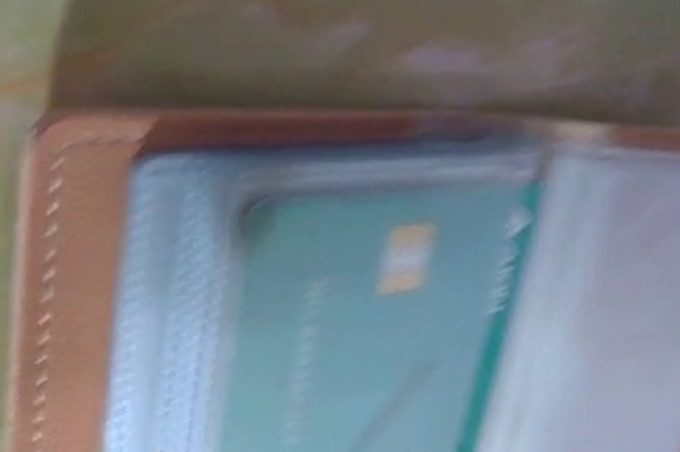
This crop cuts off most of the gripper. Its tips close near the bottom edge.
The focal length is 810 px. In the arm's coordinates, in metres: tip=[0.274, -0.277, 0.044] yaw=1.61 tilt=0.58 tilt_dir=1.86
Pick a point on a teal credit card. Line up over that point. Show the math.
Teal credit card: pixel (360, 364)
Where the gripper would land: (217, 376)
Offset right in the image ≈ 0.023 m
Offset up in the image ≈ -0.005 m
Image right, in the arm's axes = (cos(yaw), sin(yaw)) = (cos(1.61), sin(1.61)) = (-0.039, 0.999)
Image up, in the arm's axes = (-sin(yaw), cos(yaw)) = (-0.999, -0.039)
Move = offset right × image right + offset up × image up = 0.023 × (-0.039, 0.999) + (-0.005) × (-0.999, -0.039) = (0.004, 0.023) m
New position = tip + move = (0.274, -0.277) + (0.004, 0.023) = (0.278, -0.254) m
Length of the move = √(0.004² + 0.023²) = 0.023 m
Lined up before moving (within 0.02 m)? 0.023 ≥ 0.02, so no
